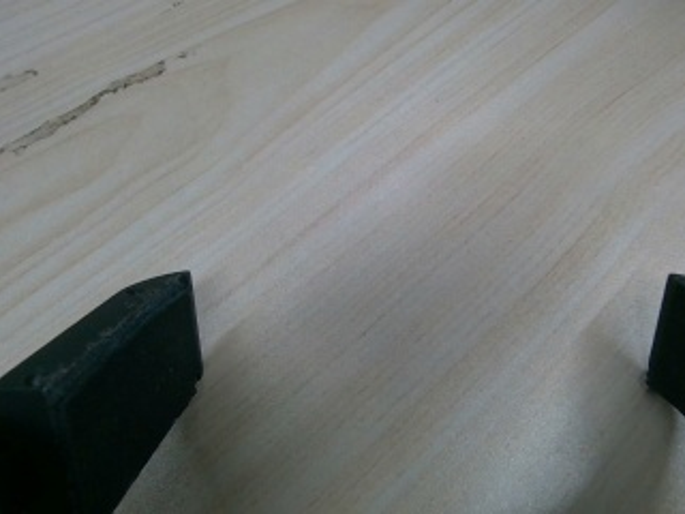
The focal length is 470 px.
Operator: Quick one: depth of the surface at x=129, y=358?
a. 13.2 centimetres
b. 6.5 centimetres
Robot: b.
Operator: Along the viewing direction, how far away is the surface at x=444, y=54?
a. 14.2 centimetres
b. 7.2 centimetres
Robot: a.
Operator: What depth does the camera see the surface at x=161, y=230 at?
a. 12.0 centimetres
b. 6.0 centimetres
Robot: a.
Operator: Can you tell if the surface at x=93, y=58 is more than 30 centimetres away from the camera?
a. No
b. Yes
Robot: a.
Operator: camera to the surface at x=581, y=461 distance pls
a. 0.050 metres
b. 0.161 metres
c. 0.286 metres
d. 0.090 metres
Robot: d.
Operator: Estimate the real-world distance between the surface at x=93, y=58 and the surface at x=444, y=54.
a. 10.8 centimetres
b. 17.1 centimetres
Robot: a.
